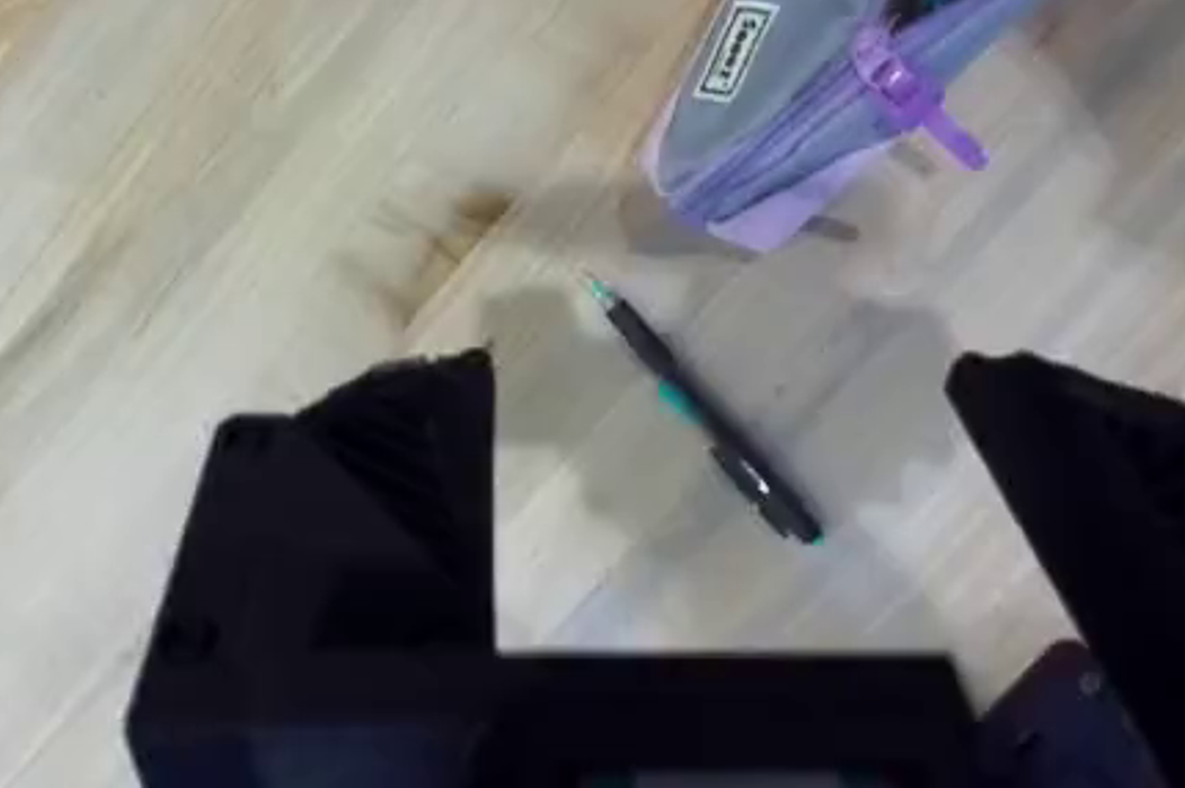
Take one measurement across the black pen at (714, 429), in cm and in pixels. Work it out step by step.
Real size: about 14.0 cm
Endpoints: (591, 286), (812, 542)
Size in pixels = sqrt((812 - 591)^2 + (542 - 286)^2) = 338 px
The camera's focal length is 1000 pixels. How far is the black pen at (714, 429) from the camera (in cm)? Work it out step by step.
Depth = focal length * real size / size in pixels = 1000 * 14.0 / 338 = 41.4 cm
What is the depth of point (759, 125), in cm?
34.3
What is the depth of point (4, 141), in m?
0.472
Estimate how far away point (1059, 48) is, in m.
0.408
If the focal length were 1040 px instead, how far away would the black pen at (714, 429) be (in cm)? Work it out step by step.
Depth = focal length * real size / size in pixels = 1040 * 14.0 / 338 = 43.1 cm
